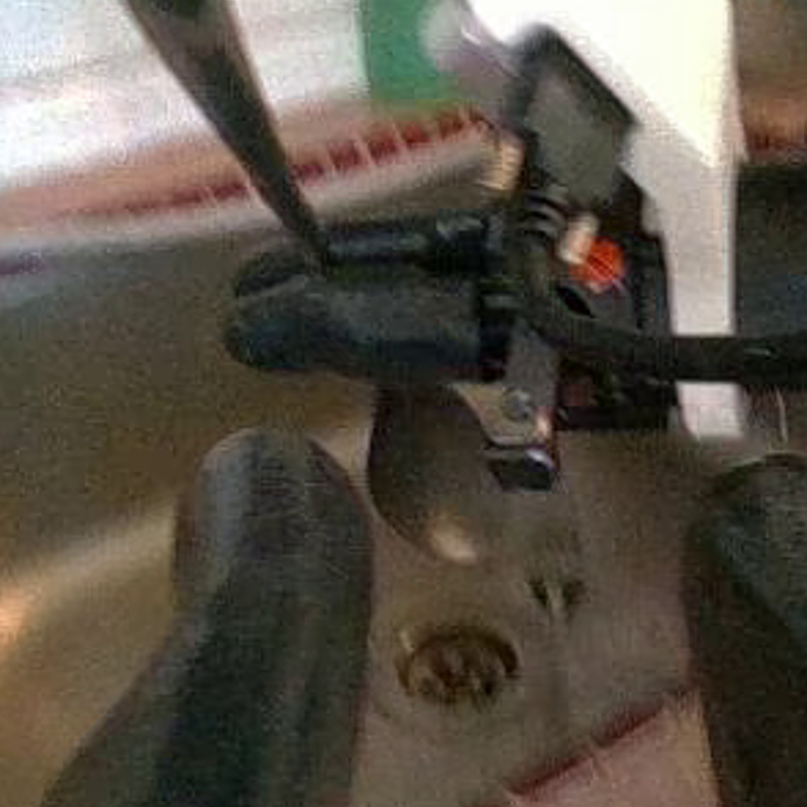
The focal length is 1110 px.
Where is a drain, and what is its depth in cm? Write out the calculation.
Pixel: (457, 671)
Opposite edges: (399, 668), (520, 668)
Size in pixels = 520 − 399 = 121 px
True size ≈ 5.1 cm
Distance = focal length × true size ÷ size in pixels = 1110 × 5.1 ÷ 121 = 46.8 cm
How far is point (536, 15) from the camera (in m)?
0.16
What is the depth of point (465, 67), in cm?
17.2
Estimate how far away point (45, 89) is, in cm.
48.0
